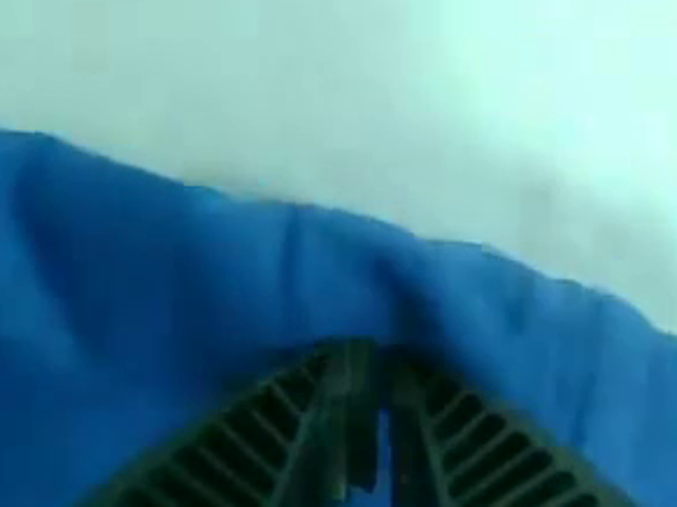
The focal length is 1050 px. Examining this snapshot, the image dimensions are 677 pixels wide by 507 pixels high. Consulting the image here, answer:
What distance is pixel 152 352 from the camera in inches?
5.29

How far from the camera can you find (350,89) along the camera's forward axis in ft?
0.442

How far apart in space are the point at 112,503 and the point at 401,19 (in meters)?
0.068

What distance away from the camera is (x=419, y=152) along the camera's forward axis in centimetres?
13.6

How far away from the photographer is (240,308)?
130 mm

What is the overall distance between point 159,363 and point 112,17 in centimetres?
4.4

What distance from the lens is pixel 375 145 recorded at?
0.136m

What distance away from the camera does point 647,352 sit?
13.2cm

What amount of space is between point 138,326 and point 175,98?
29 millimetres

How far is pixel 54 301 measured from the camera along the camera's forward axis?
0.134 m

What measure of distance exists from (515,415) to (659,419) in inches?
1.18

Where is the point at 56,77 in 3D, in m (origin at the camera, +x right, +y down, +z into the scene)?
(-0.035, -0.022, 0.136)

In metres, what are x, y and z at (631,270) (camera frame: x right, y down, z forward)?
(0.040, 0.002, 0.139)

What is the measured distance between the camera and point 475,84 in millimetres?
134

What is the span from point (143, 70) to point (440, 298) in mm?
48

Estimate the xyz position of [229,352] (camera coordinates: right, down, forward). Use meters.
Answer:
(-0.013, 0.012, 0.132)

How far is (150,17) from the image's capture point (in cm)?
13.4

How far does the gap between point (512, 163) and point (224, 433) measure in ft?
0.173
